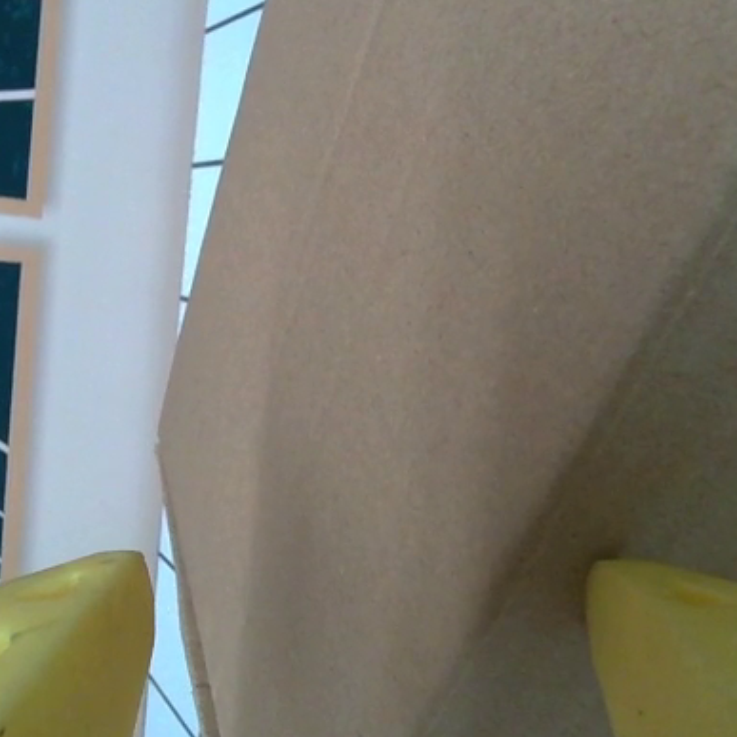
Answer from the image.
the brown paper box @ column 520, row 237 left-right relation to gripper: right
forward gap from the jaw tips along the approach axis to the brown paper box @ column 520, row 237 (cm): 2.8
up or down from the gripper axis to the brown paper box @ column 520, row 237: up
